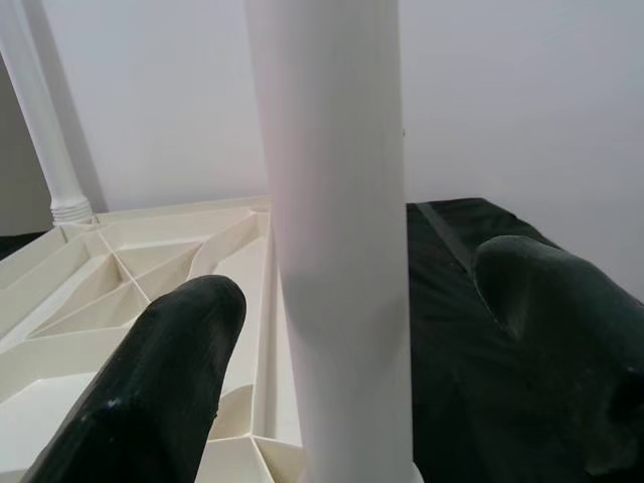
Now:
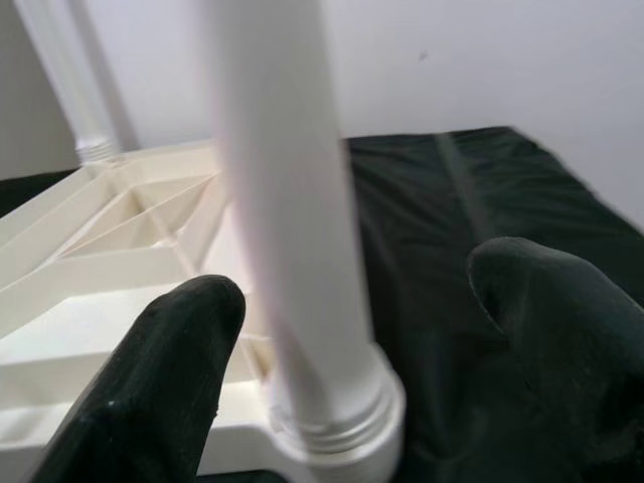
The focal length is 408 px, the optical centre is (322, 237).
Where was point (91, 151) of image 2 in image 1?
[65, 212]
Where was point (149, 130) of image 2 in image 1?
[130, 193]
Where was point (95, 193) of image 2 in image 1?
[71, 260]
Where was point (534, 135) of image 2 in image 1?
[509, 207]
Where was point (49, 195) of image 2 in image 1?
[19, 262]
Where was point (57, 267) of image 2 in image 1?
[47, 351]
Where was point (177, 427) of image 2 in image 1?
on the gripper
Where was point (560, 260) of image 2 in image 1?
on the gripper
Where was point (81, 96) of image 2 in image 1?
[59, 157]
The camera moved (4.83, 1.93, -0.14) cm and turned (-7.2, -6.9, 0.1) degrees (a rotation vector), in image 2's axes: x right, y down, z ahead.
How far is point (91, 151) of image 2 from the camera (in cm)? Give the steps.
Same point in image 1: (65, 212)
Lens distortion: small
Without the rotation = (65, 212) rotated by (7.2, 6.9, -0.1) degrees = (126, 164)
Parallax in x = 126 - 91 = 35 px
Pixels from centre = 126 - 322 = -196 px
Depth = (focal length * move right - pixels from centre * move ahead) / parallax = (408 * 4.83 - (-196) * (-0.14)) / 35 = (1970.64 - 27.44) / 35 = 1943.2 / 35 = 55.5 cm
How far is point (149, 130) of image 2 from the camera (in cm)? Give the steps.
Same point in image 1: (130, 193)
Lens distortion: small
Without the rotation = (130, 193) rotated by (7.2, 6.9, -0.1) degrees = (184, 144)
Parallax in x = 184 - 149 = 35 px
Pixels from centre = 184 - 322 = -138 px
Depth = (focal length * move right - pixels from centre * move ahead) / parallax = (408 * 4.83 - (-138) * (-0.14)) / 35 = (1970.64 - 19.32) / 35 = 1951.32 / 35 = 55.8 cm
